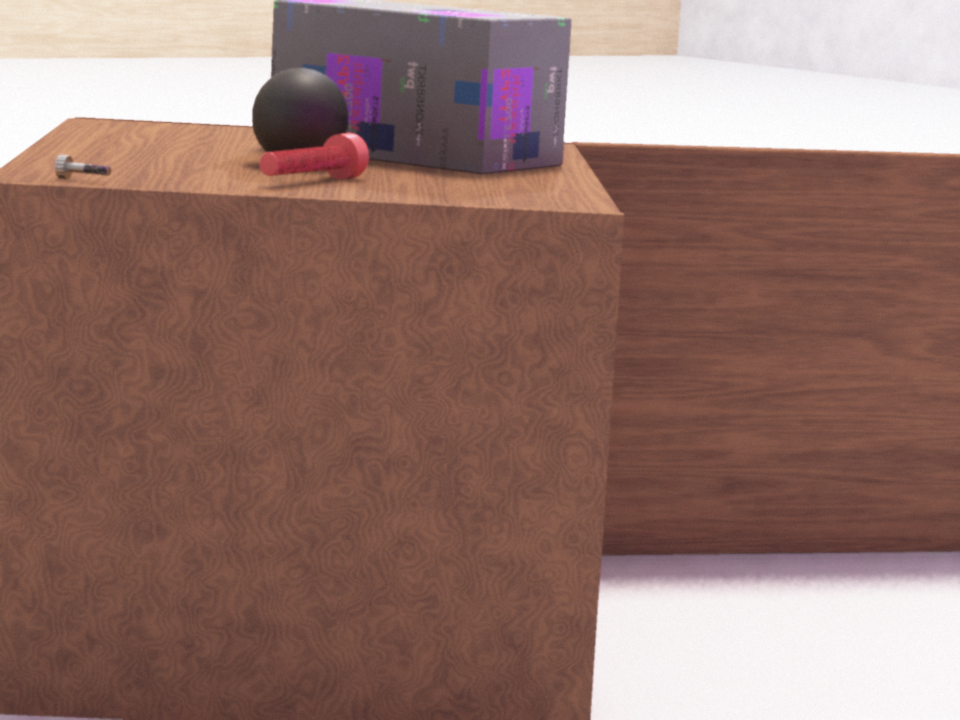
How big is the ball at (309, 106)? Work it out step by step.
Physical size ≈ 4.1 cm
Opposite edges: (252, 113), (346, 103)
Size in pixels = √((346 − 252)² + (113 − 103)²) = 95 px
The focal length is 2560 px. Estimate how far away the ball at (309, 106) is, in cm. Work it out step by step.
Depth = focal length × physical size ÷ size in pixels = 2560 × 4.1 ÷ 95 = 110.5 cm
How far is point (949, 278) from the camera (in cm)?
136.1
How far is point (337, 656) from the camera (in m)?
1.048
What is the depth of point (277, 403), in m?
1.028
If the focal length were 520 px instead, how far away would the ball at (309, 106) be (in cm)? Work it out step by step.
Depth = focal length × physical size ÷ size in pixels = 520 × 4.1 ÷ 95 = 22.4 cm
